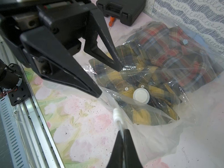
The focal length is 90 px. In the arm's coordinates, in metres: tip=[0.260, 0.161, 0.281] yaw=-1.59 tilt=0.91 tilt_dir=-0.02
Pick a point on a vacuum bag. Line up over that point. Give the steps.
Vacuum bag: pixel (207, 102)
Where the gripper would land: (121, 132)
Offset right in the image ≈ 0.329 m
Offset up in the image ≈ 0.101 m
Image right, in the arm's axes = (cos(yaw), sin(yaw)) = (cos(-1.59), sin(-1.59)) = (-0.019, -1.000)
Image up, in the arm's axes = (-sin(yaw), cos(yaw)) = (1.000, -0.019)
Move = offset right * image right + offset up * image up = 0.329 * (-0.019, -1.000) + 0.101 * (1.000, -0.019) = (0.095, -0.331) m
Target = tip + move = (0.260, 0.161) + (0.095, -0.331) = (0.355, -0.170) m
Length of the move = sqrt(0.095^2 + (-0.331)^2) = 0.344 m
Lined up before the move (within 0.02 m)? 0.344 >= 0.02, so no
